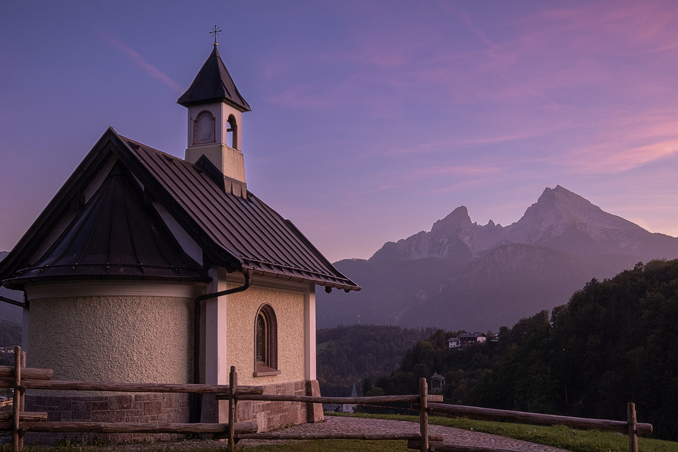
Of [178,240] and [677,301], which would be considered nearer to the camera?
[178,240]

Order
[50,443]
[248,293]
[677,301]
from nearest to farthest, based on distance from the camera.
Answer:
1. [50,443]
2. [248,293]
3. [677,301]

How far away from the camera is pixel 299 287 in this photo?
58.4ft

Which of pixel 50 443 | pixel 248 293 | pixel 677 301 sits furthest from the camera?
pixel 677 301

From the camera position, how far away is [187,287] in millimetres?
14082

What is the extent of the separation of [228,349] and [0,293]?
6.41m

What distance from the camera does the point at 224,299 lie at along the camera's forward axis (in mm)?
14218

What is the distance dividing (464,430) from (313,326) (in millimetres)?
4993

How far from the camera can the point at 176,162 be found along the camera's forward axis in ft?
58.8

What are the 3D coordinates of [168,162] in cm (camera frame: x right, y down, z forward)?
(-452, -168, 1744)

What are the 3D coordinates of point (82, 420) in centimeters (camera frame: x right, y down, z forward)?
(-502, 382, 1265)

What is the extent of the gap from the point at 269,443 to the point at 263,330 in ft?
14.0

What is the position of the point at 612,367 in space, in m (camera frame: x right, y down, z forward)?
(32.74, 16.90, 76.91)

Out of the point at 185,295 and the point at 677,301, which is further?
the point at 677,301

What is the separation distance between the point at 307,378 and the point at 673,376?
60.6m

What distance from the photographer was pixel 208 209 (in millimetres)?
16163

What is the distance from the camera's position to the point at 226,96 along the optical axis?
63.1 ft

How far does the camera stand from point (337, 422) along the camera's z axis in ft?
61.7

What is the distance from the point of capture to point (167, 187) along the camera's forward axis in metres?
15.0

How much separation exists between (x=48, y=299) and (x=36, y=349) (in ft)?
3.57

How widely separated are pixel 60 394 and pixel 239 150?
953 centimetres

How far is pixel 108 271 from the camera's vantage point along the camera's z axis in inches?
506
